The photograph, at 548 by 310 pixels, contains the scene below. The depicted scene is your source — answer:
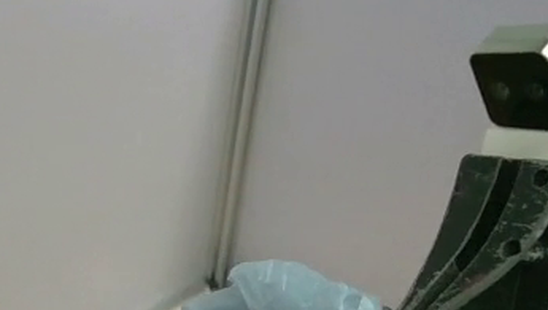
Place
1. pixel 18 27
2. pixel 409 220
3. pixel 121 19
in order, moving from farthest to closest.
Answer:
pixel 409 220 → pixel 121 19 → pixel 18 27

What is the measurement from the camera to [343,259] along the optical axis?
100.4cm

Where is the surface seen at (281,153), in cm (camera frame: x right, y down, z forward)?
(1.5, 0.0, 103.2)

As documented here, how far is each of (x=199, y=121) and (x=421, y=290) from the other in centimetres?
74.9

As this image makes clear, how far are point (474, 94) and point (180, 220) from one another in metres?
0.460

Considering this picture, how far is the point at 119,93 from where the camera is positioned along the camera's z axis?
851 mm

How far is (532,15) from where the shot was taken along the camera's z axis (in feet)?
2.550

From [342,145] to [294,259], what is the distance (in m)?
0.208

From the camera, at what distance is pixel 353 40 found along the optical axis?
923 mm

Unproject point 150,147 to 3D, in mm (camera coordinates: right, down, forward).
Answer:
(-156, -8, 924)

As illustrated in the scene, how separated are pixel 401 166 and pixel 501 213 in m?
0.640

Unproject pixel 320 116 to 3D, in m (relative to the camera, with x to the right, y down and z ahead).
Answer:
(0.068, -0.052, 0.979)

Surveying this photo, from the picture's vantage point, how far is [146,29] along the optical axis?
33.60 inches

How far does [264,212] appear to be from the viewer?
3.529ft

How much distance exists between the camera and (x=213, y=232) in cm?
111.3

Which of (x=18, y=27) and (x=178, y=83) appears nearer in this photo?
(x=18, y=27)

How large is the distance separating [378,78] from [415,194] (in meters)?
0.161

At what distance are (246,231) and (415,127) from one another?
348 millimetres

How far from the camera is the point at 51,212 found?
2.714ft

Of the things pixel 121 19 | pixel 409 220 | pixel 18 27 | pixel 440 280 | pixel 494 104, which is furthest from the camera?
pixel 409 220

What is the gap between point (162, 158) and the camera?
951 millimetres

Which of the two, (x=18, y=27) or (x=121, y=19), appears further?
(x=121, y=19)
